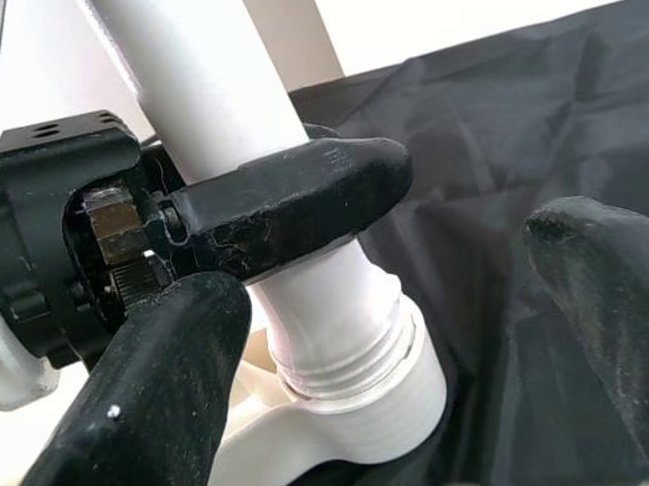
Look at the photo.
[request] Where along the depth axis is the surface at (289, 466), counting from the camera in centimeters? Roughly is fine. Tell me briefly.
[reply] 19 centimeters.
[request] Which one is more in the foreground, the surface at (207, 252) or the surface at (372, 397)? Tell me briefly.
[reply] The surface at (207, 252).
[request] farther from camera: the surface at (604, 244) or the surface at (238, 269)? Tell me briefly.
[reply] the surface at (238, 269)
